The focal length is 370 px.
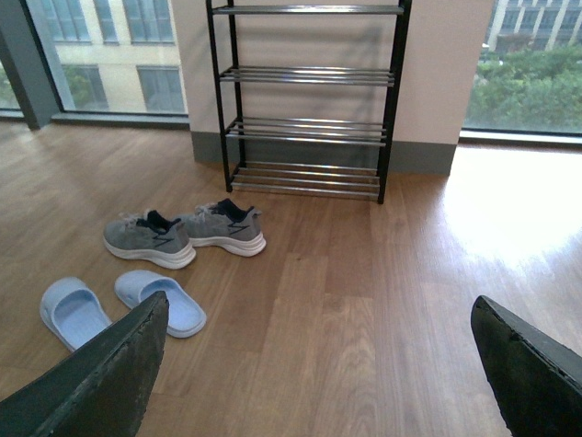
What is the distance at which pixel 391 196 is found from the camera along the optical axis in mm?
1195

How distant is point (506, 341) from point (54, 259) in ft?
3.470

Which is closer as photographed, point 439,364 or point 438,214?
point 439,364

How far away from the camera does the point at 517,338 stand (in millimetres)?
80

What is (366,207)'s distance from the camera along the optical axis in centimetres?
113.7

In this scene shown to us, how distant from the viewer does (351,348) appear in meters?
0.694

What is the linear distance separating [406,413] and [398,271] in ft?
1.157

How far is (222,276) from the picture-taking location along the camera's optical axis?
0.870 m

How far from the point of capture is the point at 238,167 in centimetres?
133.7

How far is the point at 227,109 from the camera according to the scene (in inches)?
50.39

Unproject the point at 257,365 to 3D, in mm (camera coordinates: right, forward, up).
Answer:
(-60, 665, -269)

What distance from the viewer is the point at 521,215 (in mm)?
1091

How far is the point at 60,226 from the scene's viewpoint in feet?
3.408

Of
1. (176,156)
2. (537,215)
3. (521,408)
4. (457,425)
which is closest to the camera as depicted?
(521,408)

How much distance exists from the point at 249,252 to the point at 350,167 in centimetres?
59.2

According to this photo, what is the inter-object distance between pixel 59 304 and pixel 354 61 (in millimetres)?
1004

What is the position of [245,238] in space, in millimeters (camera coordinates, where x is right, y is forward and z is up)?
(-116, 924, -51)

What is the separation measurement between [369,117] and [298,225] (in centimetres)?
46.6

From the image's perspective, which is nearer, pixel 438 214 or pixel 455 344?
pixel 455 344

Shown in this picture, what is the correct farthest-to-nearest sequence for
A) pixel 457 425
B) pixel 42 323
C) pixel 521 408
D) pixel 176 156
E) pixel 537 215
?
pixel 176 156
pixel 537 215
pixel 42 323
pixel 457 425
pixel 521 408

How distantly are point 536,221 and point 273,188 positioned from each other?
805 millimetres

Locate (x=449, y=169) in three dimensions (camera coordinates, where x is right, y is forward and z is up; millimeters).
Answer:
(563, 1299, 173)
